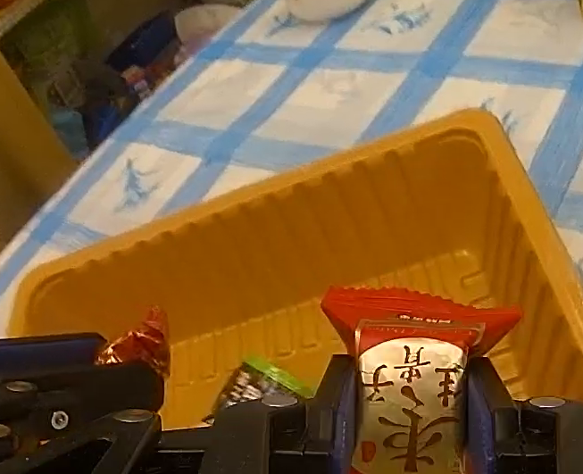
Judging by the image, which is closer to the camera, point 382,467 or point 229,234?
point 382,467

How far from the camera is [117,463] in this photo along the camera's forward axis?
0.081m

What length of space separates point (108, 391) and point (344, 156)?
0.596ft

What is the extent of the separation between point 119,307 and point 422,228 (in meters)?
0.170

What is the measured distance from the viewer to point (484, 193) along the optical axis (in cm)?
29.7

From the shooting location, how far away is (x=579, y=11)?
43.9cm

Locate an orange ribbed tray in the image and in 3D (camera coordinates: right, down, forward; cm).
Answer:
(270,220), at (-1.0, -0.8, 33.0)

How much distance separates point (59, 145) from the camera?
0.948 metres

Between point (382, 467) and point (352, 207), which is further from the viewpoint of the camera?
point (352, 207)

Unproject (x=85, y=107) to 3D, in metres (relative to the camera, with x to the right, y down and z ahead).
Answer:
(-0.360, -0.216, 1.097)

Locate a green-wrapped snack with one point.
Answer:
(262,386)

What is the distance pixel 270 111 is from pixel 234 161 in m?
0.055

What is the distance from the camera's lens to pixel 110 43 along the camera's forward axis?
1321 millimetres

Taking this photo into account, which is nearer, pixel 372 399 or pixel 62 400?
pixel 372 399

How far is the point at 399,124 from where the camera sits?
1.392 ft

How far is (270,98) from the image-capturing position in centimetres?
50.7

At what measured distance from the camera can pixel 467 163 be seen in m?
0.305

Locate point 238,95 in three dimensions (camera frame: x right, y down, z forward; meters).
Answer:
(-0.044, -0.113, 0.527)

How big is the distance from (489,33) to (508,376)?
28.3cm
